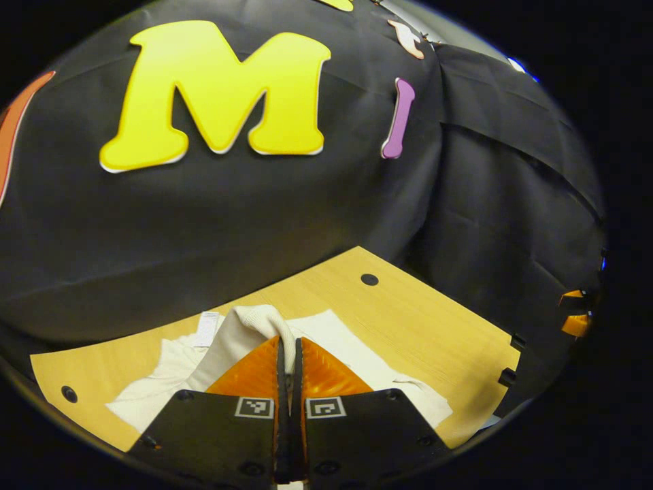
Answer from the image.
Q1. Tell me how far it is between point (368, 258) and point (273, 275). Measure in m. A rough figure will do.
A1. 0.33 m

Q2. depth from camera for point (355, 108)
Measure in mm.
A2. 352 mm

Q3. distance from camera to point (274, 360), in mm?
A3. 98 mm

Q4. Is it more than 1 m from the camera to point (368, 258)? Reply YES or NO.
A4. NO

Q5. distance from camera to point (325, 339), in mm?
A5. 377 mm

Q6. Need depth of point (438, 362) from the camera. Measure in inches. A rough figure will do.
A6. 14 in

